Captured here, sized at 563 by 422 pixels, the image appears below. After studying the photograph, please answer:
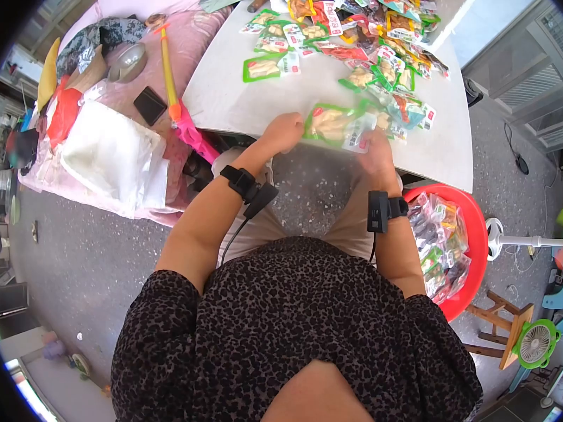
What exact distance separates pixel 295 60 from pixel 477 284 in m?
1.184

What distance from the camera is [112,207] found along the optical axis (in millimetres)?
441

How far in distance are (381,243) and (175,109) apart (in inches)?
21.35

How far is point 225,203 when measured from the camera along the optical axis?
0.320m

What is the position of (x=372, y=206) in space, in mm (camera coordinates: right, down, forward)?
(148, -8, 333)

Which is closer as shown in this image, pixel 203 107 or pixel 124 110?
pixel 203 107

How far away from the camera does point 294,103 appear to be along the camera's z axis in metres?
0.436

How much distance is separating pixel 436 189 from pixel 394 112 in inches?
21.97

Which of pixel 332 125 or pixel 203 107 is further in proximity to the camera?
pixel 203 107

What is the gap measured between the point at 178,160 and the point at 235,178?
1.240 feet

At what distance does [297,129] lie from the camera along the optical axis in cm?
37.5

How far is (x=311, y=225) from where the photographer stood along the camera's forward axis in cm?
89.4

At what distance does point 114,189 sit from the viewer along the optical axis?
447 mm

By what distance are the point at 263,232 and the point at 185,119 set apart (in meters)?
0.335

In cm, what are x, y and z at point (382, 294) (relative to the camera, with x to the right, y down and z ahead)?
(11.3, 9.6, 21.4)

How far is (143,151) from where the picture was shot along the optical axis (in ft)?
1.410

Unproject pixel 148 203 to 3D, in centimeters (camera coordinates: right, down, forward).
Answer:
(-35.7, -2.0, 49.9)

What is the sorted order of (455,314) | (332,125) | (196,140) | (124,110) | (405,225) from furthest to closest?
(455,314) → (124,110) → (196,140) → (332,125) → (405,225)

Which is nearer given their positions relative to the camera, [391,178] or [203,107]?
[391,178]

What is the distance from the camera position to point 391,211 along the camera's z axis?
0.346 meters

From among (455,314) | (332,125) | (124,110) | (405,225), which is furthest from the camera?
(455,314)

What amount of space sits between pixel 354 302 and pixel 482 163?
1.376m

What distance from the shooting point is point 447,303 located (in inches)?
28.05
